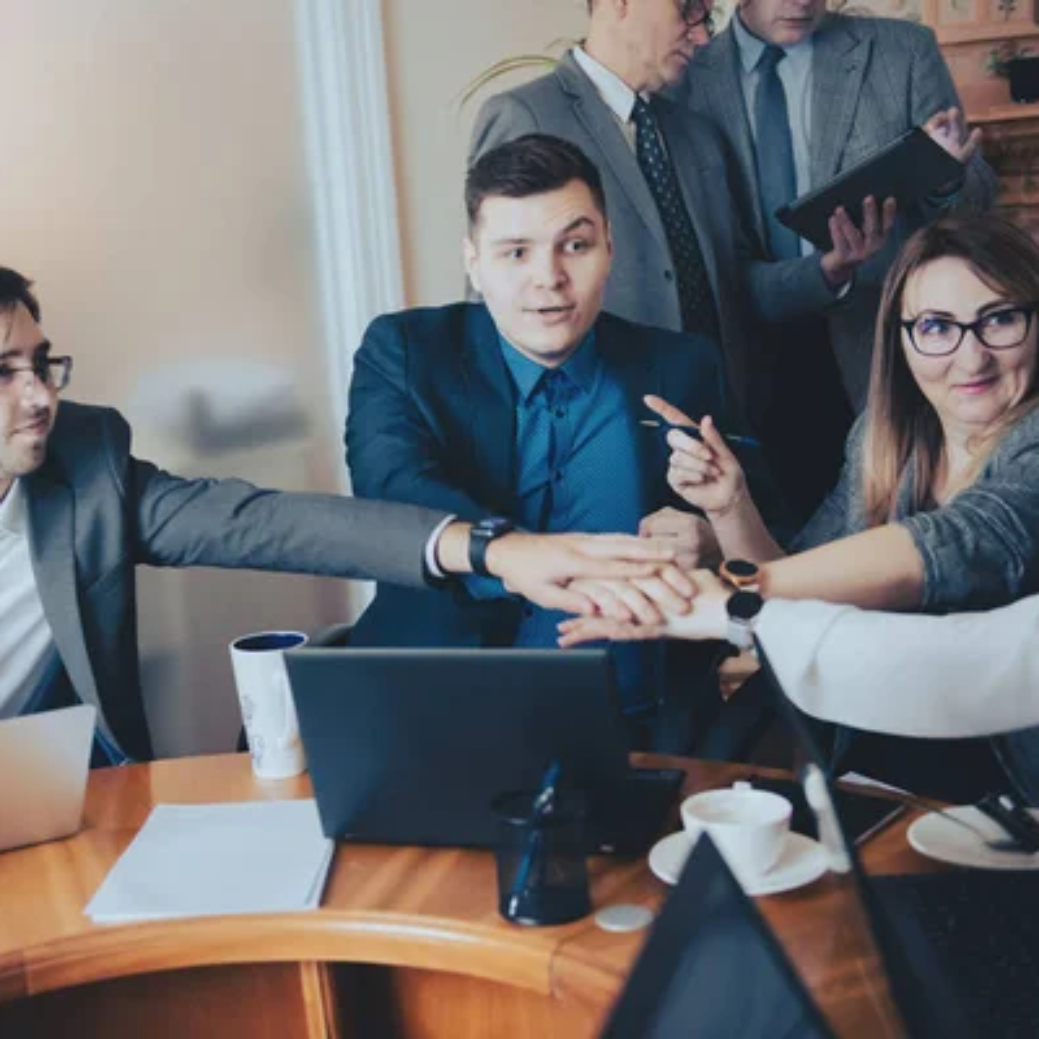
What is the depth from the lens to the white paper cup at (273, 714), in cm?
163.5
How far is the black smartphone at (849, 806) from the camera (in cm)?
138.6
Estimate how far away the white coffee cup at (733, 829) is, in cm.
127.9
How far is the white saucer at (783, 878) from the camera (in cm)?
129.0
